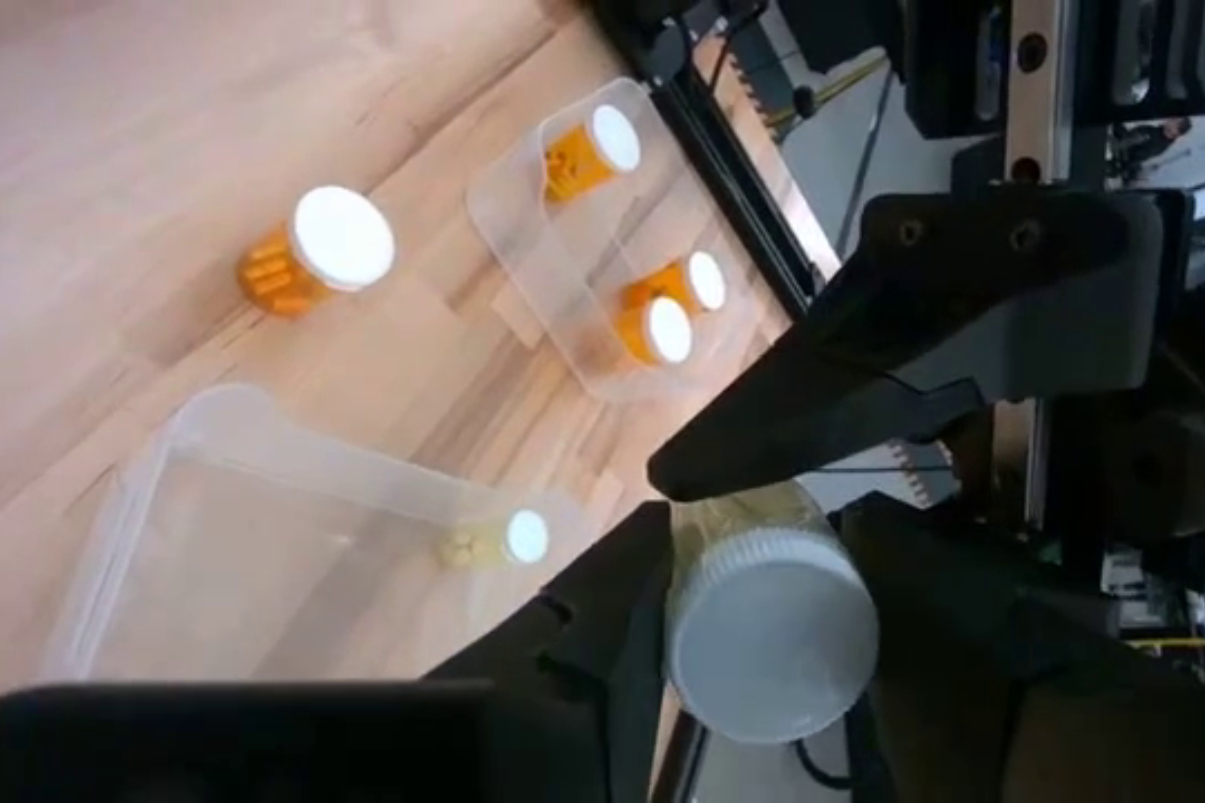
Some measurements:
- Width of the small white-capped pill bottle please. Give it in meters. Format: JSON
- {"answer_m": 0.026}
